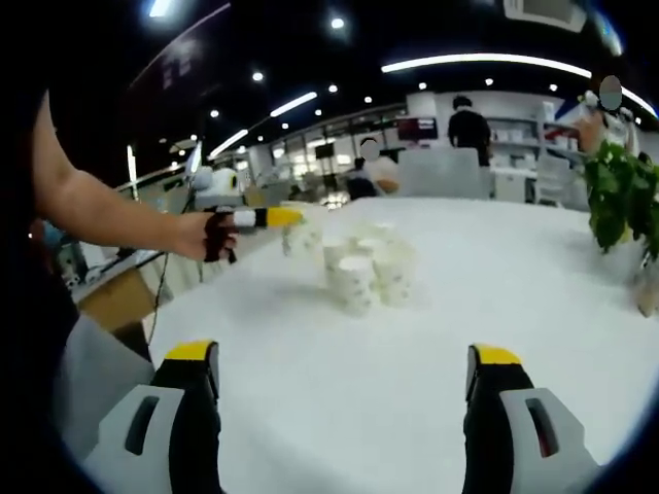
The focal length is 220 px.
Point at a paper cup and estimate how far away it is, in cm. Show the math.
Pixel: (353, 285)
Edge pixels: (354, 256), (354, 315)
Size in pixels = 315 - 256 = 59 px
Physical size: about 9.3 cm
Distance = focal length * physical size / size in pixels = 220 * 9.3 / 59 = 34.7 cm
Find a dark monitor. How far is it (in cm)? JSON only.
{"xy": [413, 129], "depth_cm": 251.9}
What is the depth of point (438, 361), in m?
0.222
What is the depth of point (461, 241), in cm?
51.2
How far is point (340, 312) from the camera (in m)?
0.353
